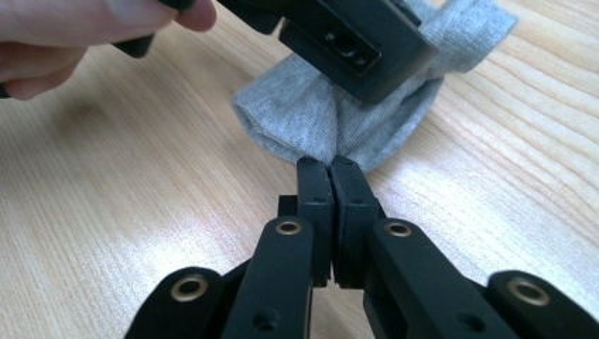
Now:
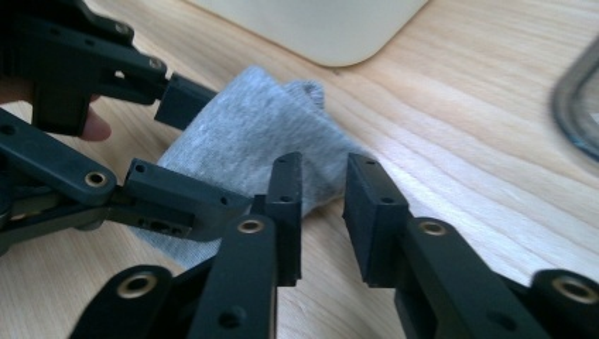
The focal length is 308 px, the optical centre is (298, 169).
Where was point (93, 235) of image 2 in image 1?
[153, 119]
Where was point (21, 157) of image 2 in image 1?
moved
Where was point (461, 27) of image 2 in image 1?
out of view
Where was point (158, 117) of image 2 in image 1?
moved
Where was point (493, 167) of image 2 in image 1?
[570, 80]
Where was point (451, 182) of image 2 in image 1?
[529, 91]
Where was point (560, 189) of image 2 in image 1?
out of view
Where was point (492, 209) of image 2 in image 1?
[570, 115]
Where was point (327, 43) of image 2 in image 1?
out of view
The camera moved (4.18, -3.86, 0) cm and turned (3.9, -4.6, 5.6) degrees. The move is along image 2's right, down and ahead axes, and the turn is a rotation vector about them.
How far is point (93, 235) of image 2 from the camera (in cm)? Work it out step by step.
In image 1: (153, 119)
Lens distortion: small
With the camera's turn undone = (153, 119) rotated by (-3.9, 4.6, -5.6) degrees = (180, 154)
Shift in x = 180 − 93 = 87 px
Pixels from centre = 180 − 298 = -118 px
Depth = (focal length × move right − pixels from centre × move ahead) / shift = (308 × 4.18 − (-118) × 0) / 87 = (1287.44 − 0) / 87 = 1287.44 / 87 = 14.8 cm
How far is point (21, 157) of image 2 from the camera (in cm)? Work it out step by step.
In image 1: it moved, so can't triangulate
Depth by eye ≈ 7.7 cm
